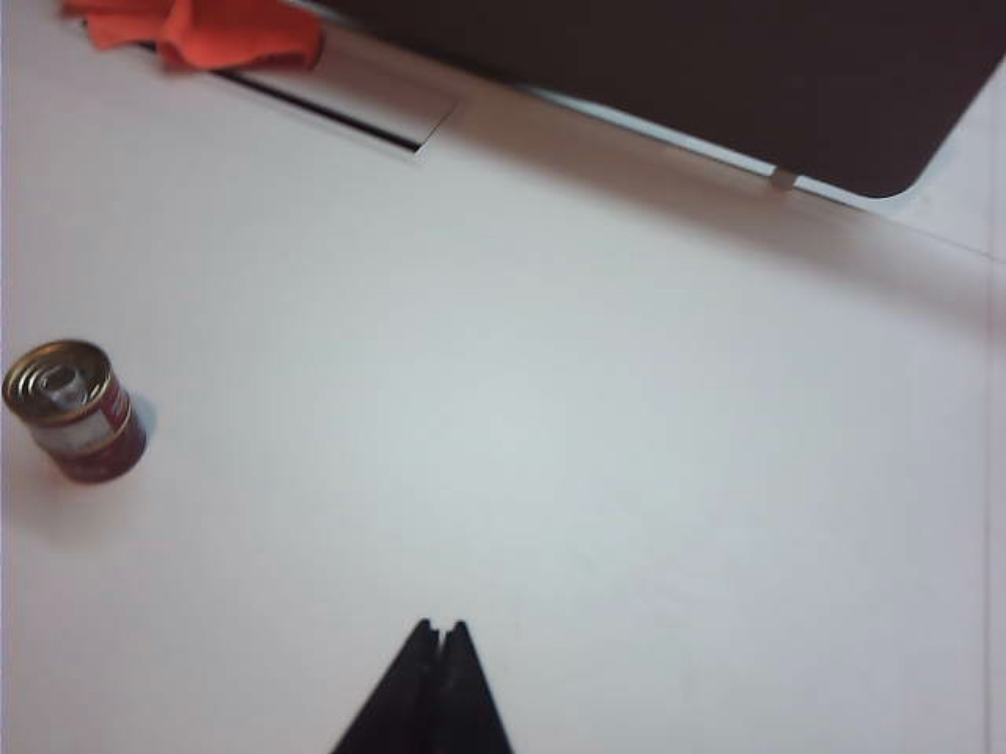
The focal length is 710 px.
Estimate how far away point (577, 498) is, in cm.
46.9
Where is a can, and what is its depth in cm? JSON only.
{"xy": [65, 391], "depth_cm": 39.1}
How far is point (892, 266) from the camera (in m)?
0.640
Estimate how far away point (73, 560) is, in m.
0.410
